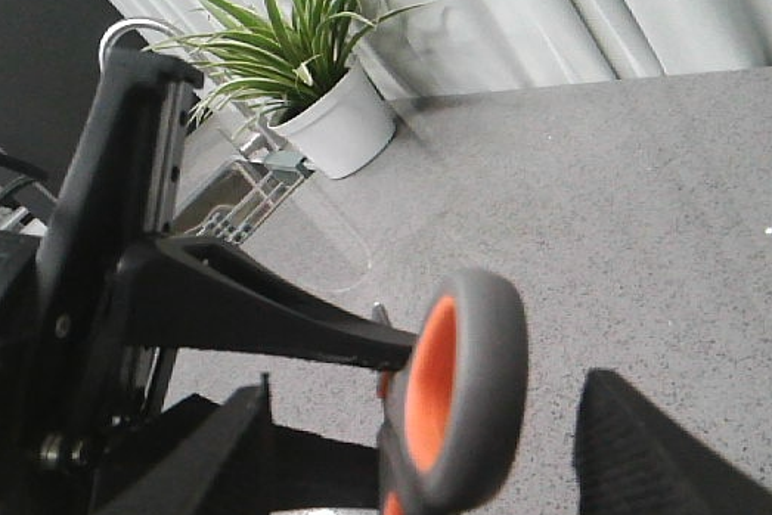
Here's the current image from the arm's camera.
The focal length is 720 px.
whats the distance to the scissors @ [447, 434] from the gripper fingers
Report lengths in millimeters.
I estimate 8 millimeters.
